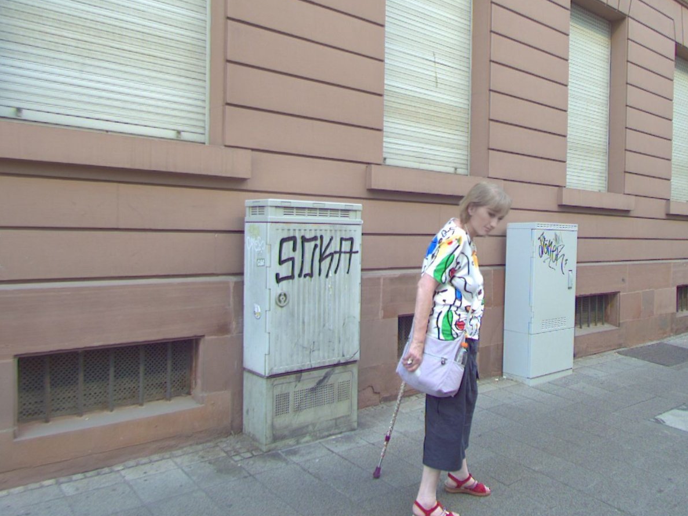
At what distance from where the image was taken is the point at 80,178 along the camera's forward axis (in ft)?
10.8

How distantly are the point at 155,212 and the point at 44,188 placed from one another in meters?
0.60

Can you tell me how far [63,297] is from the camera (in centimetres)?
322

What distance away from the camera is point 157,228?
11.7ft

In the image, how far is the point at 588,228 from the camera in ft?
21.4

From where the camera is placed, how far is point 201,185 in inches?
146

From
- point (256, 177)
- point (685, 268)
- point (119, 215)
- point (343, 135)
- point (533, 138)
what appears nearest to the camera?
point (119, 215)

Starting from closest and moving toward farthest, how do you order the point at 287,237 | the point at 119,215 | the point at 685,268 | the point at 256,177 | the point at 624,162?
1. the point at 119,215
2. the point at 287,237
3. the point at 256,177
4. the point at 624,162
5. the point at 685,268

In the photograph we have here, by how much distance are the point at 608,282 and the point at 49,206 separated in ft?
19.5

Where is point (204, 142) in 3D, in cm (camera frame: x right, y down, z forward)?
(-96, -77, 400)

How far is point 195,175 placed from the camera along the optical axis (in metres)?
3.69

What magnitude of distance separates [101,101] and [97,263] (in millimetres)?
979

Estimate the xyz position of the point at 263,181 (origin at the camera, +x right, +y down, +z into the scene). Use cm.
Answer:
(-55, -51, 396)

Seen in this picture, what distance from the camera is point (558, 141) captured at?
610cm

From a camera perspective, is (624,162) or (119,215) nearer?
(119,215)

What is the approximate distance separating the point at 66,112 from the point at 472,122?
3.60 m

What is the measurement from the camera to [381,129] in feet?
15.0

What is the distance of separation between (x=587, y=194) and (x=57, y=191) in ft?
17.5

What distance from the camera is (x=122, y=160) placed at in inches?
132

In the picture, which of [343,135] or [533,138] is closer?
[343,135]

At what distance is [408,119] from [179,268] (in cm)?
246

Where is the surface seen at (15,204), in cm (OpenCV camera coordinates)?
(-172, -27, 309)

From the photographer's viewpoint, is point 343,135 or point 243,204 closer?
point 243,204
